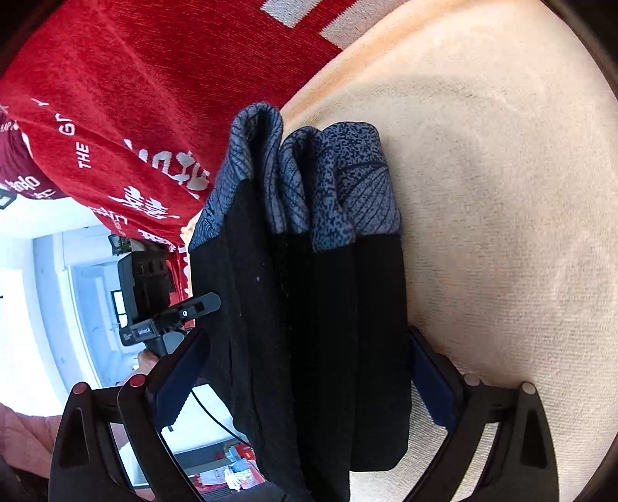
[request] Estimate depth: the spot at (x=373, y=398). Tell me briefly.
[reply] 8.1 cm or so.
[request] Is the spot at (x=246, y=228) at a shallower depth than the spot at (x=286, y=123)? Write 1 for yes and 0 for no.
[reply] 1
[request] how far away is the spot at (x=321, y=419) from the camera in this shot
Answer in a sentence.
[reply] That's 7.6 cm.
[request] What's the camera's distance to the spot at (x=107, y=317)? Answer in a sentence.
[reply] The depth is 312.5 cm.
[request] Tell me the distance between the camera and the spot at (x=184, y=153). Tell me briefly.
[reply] Estimated at 22.0 cm.
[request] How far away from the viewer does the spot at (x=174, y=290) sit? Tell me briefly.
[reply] About 132.2 cm from the camera.
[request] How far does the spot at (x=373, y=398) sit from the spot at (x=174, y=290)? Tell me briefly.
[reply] ~150.2 cm
